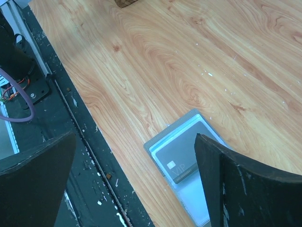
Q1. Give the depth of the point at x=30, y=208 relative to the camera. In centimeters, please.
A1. 9

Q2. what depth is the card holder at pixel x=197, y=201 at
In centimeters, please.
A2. 26

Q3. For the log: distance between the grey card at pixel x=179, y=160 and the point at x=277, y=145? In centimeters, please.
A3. 14

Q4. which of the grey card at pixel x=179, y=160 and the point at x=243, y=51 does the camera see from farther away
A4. point at x=243, y=51

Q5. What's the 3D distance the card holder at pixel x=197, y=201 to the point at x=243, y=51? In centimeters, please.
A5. 26

